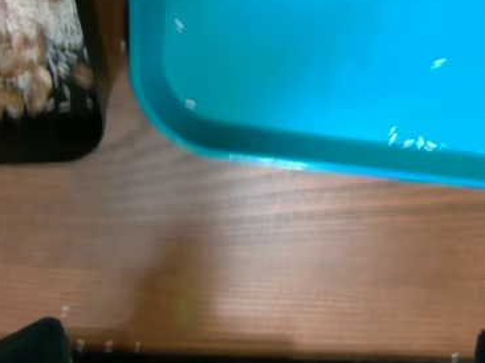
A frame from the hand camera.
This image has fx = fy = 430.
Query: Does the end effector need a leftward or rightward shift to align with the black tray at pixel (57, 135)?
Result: left
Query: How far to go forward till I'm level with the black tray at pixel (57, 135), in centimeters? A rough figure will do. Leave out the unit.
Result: 15
